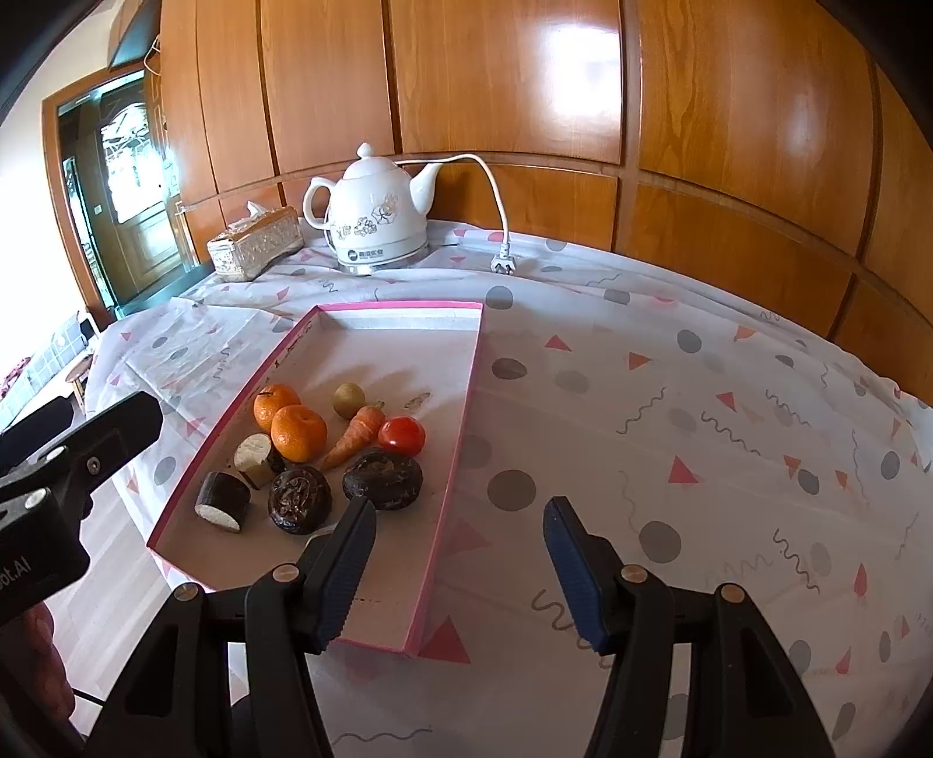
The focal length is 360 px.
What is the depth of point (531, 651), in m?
0.148
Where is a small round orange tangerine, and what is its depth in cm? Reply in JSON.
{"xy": [299, 432], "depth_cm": 21.9}
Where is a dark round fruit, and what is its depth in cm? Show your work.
Pixel: (386, 477)
Edge pixels: (347, 470), (420, 490)
Apparent span = sqrt((420 - 347)^2 + (490 - 470)^2) = 76 px
Actual span: about 4.4 cm
Depth = focal length * actual span / apparent span = 360 * 4.4 / 76 = 20.8 cm
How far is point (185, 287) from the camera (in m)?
0.615
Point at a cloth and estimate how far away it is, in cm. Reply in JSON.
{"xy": [707, 435], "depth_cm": 24.8}
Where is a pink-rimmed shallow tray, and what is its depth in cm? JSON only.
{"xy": [403, 351], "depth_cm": 32.8}
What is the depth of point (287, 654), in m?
0.048
